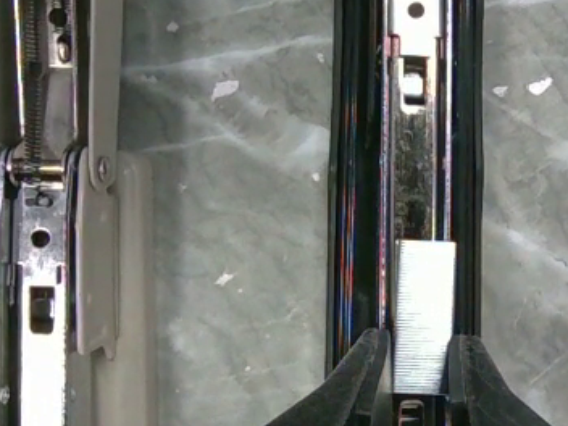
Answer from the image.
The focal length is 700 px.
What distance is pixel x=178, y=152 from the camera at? Roughly 19.3 cm from the viewpoint.
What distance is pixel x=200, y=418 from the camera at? Roughly 19.1 cm from the viewpoint.
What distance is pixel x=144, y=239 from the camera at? Roughly 18.8 cm from the viewpoint.
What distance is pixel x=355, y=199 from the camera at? Roughly 16.9 cm from the viewpoint.
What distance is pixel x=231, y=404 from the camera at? Roughly 19.0 cm from the viewpoint.
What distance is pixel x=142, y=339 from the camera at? Roughly 18.7 cm from the viewpoint.
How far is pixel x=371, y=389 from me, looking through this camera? It's about 10.8 cm away.
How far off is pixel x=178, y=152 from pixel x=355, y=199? approx 5.1 cm
